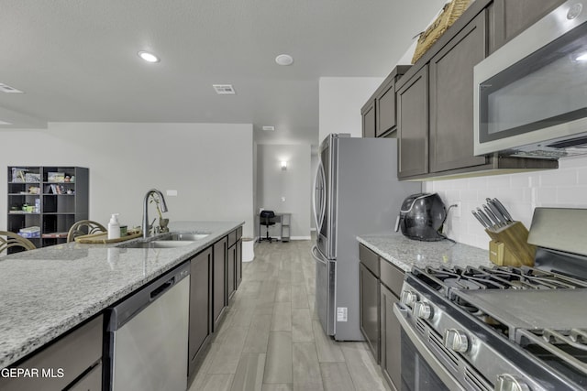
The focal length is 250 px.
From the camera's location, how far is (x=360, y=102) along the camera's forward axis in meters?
3.09

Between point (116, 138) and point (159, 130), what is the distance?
0.86m

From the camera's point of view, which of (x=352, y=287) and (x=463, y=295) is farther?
(x=352, y=287)

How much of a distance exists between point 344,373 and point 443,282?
4.11 feet

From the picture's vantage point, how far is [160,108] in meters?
4.22

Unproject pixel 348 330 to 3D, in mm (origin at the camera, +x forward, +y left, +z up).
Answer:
(2119, -462, -1141)

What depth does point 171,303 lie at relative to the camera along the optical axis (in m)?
1.30

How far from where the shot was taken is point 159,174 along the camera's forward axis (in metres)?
5.13

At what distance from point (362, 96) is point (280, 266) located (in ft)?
10.0

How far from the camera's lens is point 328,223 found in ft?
6.96

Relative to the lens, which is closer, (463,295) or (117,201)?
(463,295)

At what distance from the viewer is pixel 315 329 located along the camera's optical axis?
92.3 inches

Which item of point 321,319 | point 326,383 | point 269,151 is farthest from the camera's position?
point 269,151

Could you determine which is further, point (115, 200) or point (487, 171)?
point (115, 200)

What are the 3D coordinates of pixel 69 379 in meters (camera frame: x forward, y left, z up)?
(0.73, 0.65, -0.53)

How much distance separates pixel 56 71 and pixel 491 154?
14.1ft

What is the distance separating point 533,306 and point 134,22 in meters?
3.00

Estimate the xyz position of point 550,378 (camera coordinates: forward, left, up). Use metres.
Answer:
(0.47, -0.48, -0.34)

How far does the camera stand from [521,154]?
1023mm

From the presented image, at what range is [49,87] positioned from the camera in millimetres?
3408

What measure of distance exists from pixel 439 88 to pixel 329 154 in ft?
2.94

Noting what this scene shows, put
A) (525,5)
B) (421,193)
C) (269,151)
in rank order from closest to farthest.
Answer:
(525,5)
(421,193)
(269,151)

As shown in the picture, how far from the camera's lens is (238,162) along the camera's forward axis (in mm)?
5152
